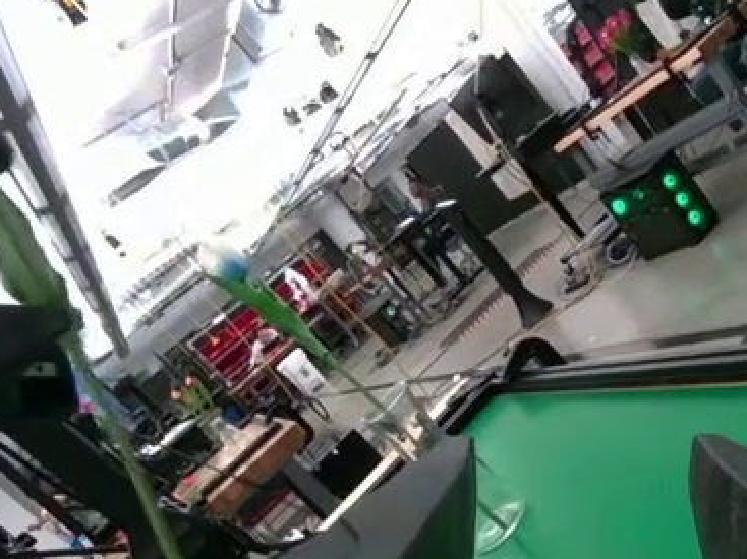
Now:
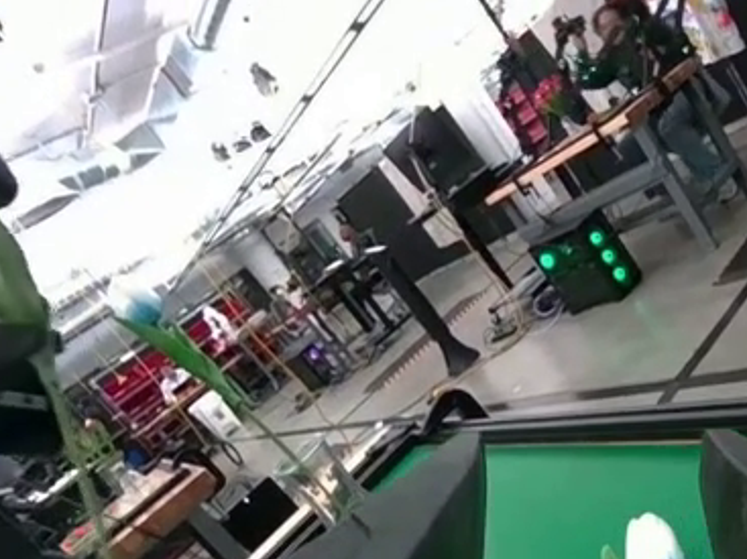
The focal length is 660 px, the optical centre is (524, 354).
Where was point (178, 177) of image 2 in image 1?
[253, 143]
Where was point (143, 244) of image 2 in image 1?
[226, 211]
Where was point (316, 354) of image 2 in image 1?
[393, 311]
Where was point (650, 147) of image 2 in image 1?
[725, 81]
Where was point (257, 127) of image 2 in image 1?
[325, 88]
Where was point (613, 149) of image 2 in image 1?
[686, 85]
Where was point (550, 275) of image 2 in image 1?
[622, 221]
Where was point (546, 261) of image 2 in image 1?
[618, 207]
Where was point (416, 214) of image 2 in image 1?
[484, 166]
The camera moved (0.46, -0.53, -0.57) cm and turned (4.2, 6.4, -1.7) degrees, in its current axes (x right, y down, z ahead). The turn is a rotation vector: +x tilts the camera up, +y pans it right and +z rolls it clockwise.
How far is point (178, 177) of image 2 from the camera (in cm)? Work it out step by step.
Match in image 1: (253, 143)
Lens distortion: small
With the camera's turn undone = (253, 143) rotated by (-4.2, -6.4, 1.7) degrees = (175, 176)
Disparity in x = 175 - 178 = -3 px, too small to triangulate
Depth: about 492.9 cm
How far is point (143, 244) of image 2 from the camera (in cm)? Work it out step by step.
Match in image 1: (226, 211)
Lens distortion: small
With the camera's turn undone = (226, 211) rotated by (-4.2, -6.4, 1.7) degrees = (141, 244)
Disparity in x = 141 - 143 = -2 px, too small to triangulate
Depth: about 488.8 cm
